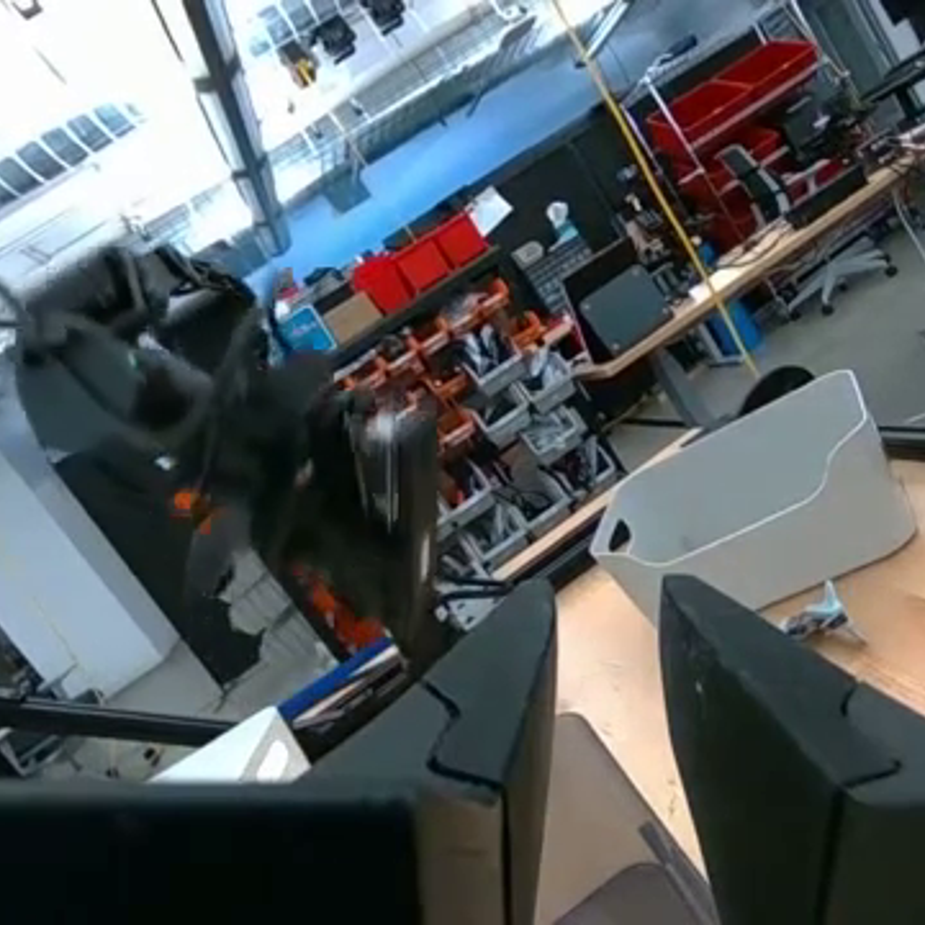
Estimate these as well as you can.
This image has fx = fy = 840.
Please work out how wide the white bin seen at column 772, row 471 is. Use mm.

Roughly 182 millimetres

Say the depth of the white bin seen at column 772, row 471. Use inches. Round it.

Roughly 24 inches

